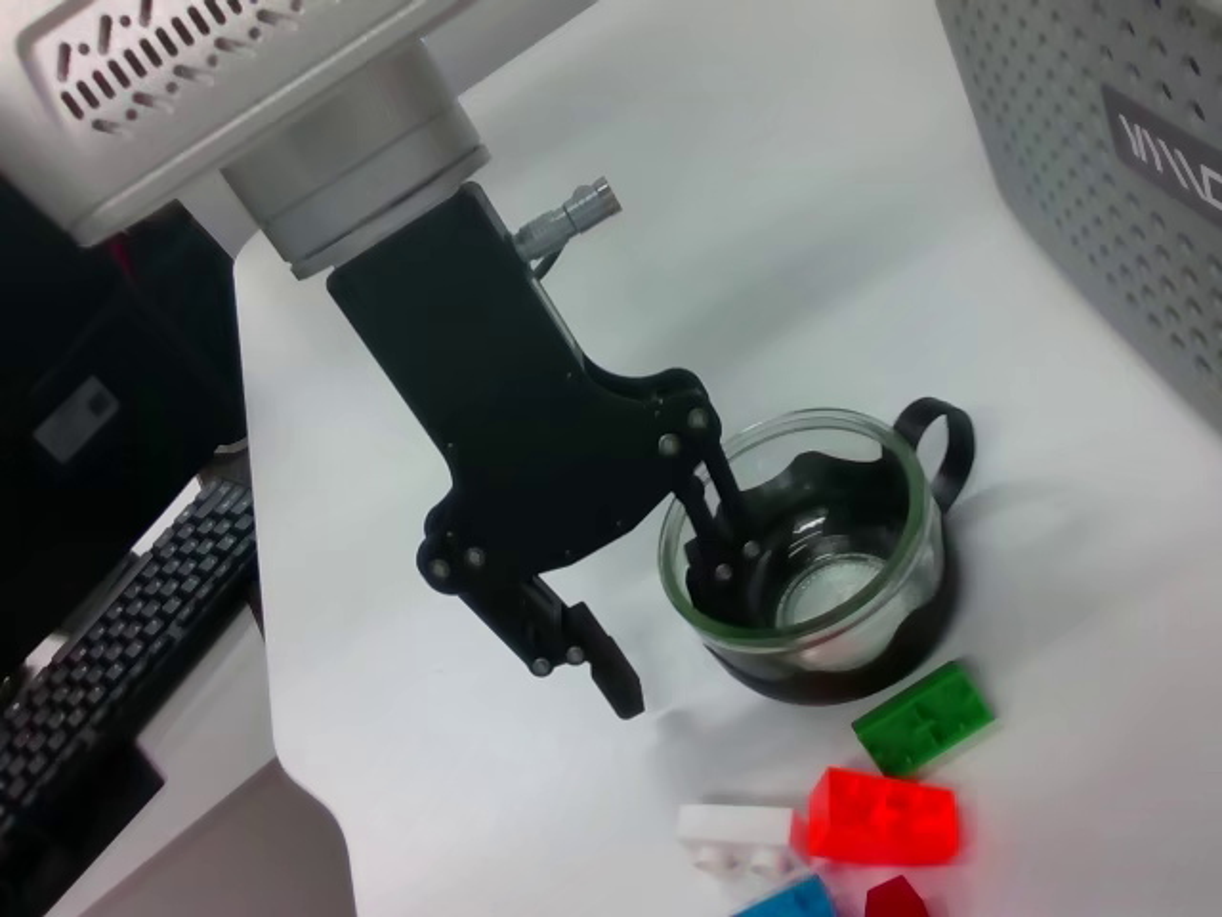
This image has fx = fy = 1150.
Numbering them 1 and 2 from the left in this photo, which gets number 1, the dark monitor or the small orange-red block at column 867, row 820?
the dark monitor
If the camera were pointing due north, would the green block at column 940, row 711 be west or east of the dark monitor?
east
If a waterline drawn on the image rose steadily from its bottom edge, which of the dark monitor or the green block at column 940, row 711 would it reach last?
the dark monitor
Say someone nudges the black keyboard at column 117, row 673 straight toward the middle of the picture. Would it slide right or left?
right
